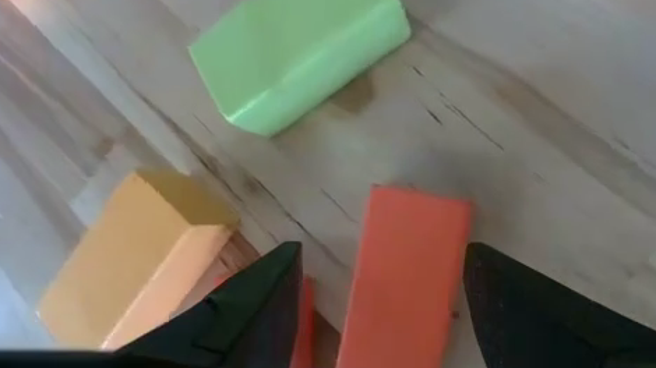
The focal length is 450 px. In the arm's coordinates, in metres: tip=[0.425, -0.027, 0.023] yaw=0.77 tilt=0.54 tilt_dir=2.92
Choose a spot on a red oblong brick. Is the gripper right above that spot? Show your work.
Red oblong brick: pixel (405, 287)
Where the gripper would land: (406, 261)
Offset right in the image ≈ 0.000 m
Offset up in the image ≈ -0.007 m
Image right, in the arm's axes = (cos(yaw), sin(yaw)) = (cos(0.77), sin(0.77)) = (0.718, 0.696)
Image up, in the arm's axes = (-sin(yaw), cos(yaw)) = (-0.696, 0.718)
Move = offset right × image right + offset up × image up = 0.000 × (0.718, 0.696) + (-0.007) × (-0.696, 0.718) = (0.005, -0.005) m
Goal = tip + move = (0.425, -0.027) + (0.005, -0.005) = (0.430, -0.032) m
Length of the move = √(0.005² + (-0.005)²) = 0.007 m
Lined up (within 0.02 m)? 0.007 < 0.02, so yes
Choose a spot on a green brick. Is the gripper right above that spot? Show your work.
Green brick: pixel (300, 36)
Where the gripper would land: (406, 261)
Offset right in the image ≈ -0.026 m
Offset up in the image ≈ 0.063 m
Image right, in the arm's axes = (cos(yaw), sin(yaw)) = (cos(0.77), sin(0.77)) = (0.718, 0.696)
Image up, in the arm's axes = (-sin(yaw), cos(yaw)) = (-0.696, 0.718)
Move = offset right × image right + offset up × image up = -0.026 × (0.718, 0.696) + 0.063 × (-0.696, 0.718) = (-0.063, 0.027) m
Goal = tip + move = (0.425, -0.027) + (-0.063, 0.027) = (0.362, 0.000) m
Length of the move = √((-0.063)² + 0.027²) = 0.069 m
Lined up (within 0.02 m)? 0.069 ≥ 0.02, so no
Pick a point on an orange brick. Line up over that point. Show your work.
Orange brick: pixel (138, 259)
Where the gripper would land: (406, 261)
Offset right in the image ≈ -0.081 m
Offset up in the image ≈ 0.000 m
Image right, in the arm's axes = (cos(yaw), sin(yaw)) = (cos(0.77), sin(0.77)) = (0.718, 0.696)
Image up, in the arm's axes = (-sin(yaw), cos(yaw)) = (-0.696, 0.718)
Move = offset right × image right + offset up × image up = -0.081 × (0.718, 0.696) + 0.000 × (-0.696, 0.718) = (-0.058, -0.056) m
Goal = tip + move = (0.425, -0.027) + (-0.058, -0.056) = (0.367, -0.083) m
Length of the move = √((-0.058)² + (-0.056)²) = 0.081 m
Lined up to begin with (within 0.02 m)? 0.081 ≥ 0.02, so no
